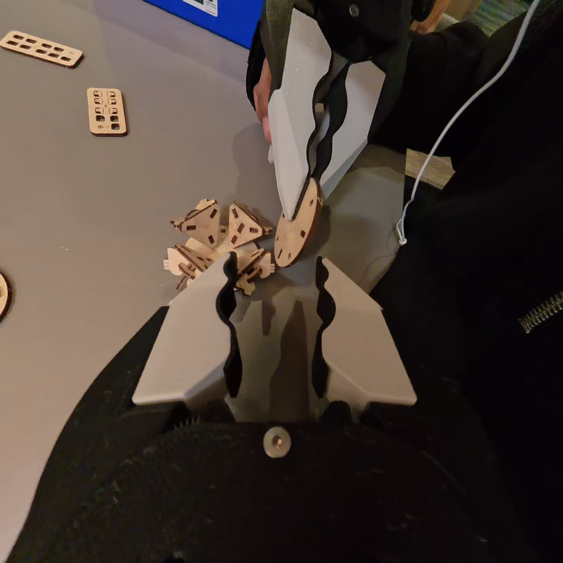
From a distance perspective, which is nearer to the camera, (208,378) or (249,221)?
(208,378)

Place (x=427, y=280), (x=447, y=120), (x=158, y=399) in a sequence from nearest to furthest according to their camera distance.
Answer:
1. (x=158, y=399)
2. (x=427, y=280)
3. (x=447, y=120)

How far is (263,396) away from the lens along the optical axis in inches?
5.72

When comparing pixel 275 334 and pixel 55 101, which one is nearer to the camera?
pixel 275 334

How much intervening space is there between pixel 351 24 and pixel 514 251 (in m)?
0.149

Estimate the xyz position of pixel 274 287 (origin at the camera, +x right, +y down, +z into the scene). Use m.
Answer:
(-0.005, 0.004, 0.175)

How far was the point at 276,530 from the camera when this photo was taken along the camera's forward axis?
3.9 centimetres

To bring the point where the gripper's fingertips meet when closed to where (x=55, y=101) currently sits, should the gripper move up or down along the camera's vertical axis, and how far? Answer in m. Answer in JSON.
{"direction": "up", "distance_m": 0.131}

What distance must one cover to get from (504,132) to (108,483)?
0.252 metres

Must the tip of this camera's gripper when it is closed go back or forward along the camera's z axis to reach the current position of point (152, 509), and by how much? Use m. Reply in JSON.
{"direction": "back", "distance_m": 0.111}

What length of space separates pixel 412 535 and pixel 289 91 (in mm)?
163

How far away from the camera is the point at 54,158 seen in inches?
6.74

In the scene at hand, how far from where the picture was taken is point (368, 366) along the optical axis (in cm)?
7.1

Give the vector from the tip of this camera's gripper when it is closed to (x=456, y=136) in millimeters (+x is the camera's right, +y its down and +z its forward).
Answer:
(191, -144, 105)

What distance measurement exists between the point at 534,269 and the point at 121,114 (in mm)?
297

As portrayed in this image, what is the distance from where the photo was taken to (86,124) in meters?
0.189

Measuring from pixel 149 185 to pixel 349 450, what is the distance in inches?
8.16

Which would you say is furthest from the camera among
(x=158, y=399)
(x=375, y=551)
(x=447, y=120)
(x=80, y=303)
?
(x=447, y=120)

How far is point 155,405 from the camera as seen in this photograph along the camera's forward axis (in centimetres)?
6.1

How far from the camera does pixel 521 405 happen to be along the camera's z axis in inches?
4.56

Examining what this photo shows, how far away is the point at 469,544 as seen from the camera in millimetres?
38

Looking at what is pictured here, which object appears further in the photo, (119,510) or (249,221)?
(249,221)

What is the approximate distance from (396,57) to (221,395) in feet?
0.666

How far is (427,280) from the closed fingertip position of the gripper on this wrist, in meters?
0.112

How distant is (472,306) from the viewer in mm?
146

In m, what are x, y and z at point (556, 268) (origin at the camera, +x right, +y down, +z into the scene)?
(0.120, -0.006, 0.102)

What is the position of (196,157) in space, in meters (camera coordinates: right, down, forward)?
(-0.073, -0.106, 0.203)
